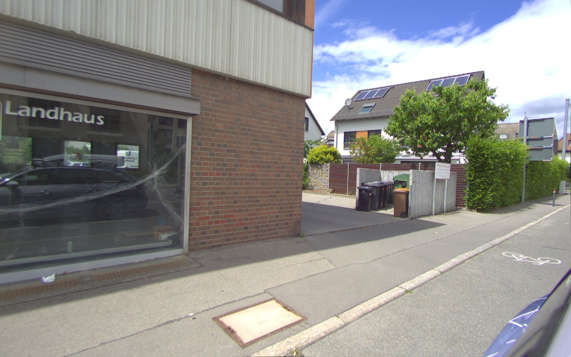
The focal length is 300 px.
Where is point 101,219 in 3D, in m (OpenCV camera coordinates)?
(-4.39, 1.04, 7.19)

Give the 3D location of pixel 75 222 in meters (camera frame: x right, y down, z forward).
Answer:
(-4.67, 1.03, 6.70)

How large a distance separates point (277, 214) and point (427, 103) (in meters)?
11.9

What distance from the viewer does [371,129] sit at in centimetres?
2859

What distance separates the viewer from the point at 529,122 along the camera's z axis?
54.3ft

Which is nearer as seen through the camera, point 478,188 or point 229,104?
point 229,104

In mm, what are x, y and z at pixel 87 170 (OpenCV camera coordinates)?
(-8581, -194, 13053)

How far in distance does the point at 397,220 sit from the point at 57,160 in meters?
13.5

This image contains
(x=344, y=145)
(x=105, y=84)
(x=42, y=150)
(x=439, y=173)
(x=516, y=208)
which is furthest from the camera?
(x=344, y=145)

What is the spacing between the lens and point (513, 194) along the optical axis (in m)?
14.6

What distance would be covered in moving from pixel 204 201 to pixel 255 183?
42.5 inches

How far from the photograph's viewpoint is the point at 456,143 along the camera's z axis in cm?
1482

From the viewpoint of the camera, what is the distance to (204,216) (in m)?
5.14

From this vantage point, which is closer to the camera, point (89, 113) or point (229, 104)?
point (89, 113)

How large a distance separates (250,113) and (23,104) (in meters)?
3.28

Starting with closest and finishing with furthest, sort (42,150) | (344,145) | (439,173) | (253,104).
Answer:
1. (253,104)
2. (439,173)
3. (42,150)
4. (344,145)

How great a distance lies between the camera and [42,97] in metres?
3.72

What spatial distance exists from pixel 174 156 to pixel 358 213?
23.8ft

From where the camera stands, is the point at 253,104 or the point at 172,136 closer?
the point at 172,136

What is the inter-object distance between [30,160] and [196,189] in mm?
11199

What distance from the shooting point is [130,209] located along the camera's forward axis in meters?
9.19

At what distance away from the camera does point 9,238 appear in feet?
17.0

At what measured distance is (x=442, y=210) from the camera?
11.5m
